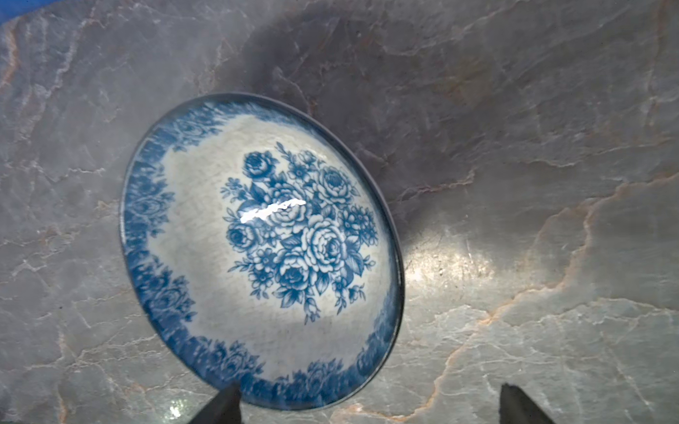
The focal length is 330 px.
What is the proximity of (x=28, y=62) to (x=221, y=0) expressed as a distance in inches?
5.47

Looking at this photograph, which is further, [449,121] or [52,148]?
[52,148]

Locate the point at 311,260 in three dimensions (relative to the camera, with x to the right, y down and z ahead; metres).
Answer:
(-0.013, 0.023, 0.170)

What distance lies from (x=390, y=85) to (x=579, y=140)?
0.081 meters

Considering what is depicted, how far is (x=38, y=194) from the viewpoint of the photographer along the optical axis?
0.803ft

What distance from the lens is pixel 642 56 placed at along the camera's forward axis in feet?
0.364

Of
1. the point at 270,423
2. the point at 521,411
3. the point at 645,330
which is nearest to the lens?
the point at 521,411

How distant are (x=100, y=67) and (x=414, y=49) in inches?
6.89

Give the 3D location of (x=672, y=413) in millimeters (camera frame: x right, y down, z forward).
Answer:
(154, 88, 137)

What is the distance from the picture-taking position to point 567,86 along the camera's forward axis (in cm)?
12.2

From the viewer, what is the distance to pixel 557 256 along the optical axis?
13.8 cm

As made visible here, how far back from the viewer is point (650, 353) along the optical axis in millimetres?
134

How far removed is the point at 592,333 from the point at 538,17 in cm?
13.0

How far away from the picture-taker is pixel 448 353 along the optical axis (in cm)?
16.8

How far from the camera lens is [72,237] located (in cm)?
24.5

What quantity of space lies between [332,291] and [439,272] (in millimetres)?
54

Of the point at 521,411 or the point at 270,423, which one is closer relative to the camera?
the point at 521,411

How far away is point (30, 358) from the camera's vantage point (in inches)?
12.04

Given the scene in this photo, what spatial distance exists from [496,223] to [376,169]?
6.0 centimetres

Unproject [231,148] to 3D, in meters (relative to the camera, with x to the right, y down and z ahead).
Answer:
(-0.045, -0.025, 0.147)

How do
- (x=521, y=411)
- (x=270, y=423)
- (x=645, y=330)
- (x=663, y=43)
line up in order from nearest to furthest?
(x=521, y=411) → (x=663, y=43) → (x=645, y=330) → (x=270, y=423)

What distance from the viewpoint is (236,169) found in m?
0.158

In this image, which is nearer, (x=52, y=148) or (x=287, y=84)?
(x=287, y=84)
